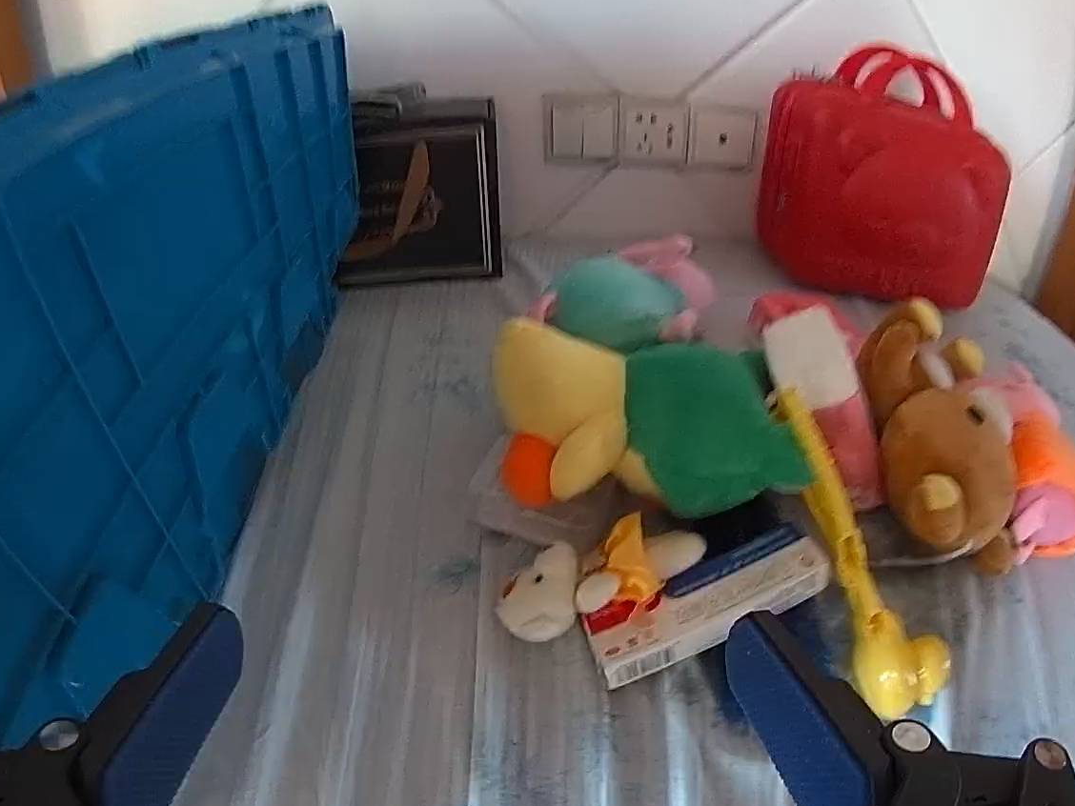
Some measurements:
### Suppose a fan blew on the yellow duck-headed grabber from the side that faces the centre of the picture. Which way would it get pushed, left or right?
right

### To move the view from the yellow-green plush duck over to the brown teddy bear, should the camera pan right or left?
right

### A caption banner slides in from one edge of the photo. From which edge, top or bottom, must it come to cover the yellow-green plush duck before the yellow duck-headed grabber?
top

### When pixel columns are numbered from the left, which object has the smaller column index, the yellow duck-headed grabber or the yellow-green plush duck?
the yellow-green plush duck

